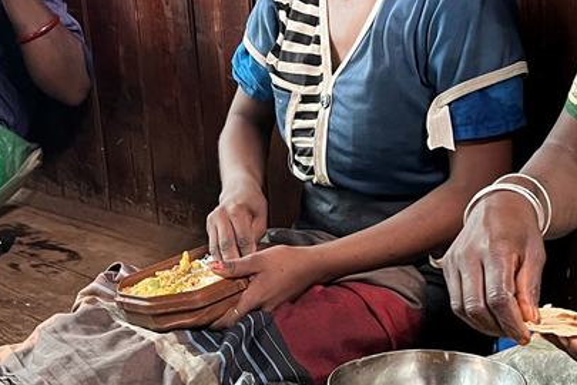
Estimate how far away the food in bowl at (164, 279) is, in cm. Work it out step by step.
Edge pixels: (117, 292), (212, 260)
Physical span ≈ 13.7 cm
Span in the image = √((212 - 117)² + (292 - 260)²) = 100 px
Focal length ≈ 1210 px
Distance = focal length · physical span / span in the image = 1210 · 13.7 / 100 = 165.8 cm
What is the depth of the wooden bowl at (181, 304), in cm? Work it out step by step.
Edge pixels: (128, 321), (242, 278)
Physical span ≈ 16.1 cm
Span in the image = √((242 - 128)² + (321 - 278)²) = 122 px
Distance = focal length · physical span / span in the image = 1210 · 16.1 / 122 = 159.7 cm
